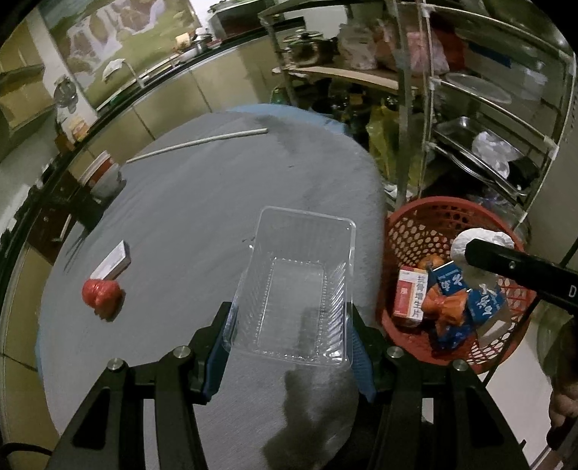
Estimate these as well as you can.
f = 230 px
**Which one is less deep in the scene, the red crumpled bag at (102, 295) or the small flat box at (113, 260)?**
The red crumpled bag.

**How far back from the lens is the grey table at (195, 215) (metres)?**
Approx. 0.320 m.

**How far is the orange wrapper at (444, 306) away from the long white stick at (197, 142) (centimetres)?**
Approx. 56.4 cm.

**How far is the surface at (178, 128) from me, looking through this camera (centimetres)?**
Approx. 63.1 cm.

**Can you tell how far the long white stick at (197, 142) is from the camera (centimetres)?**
Approx. 48.0 cm.

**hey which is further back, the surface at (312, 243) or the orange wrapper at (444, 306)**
The orange wrapper at (444, 306).

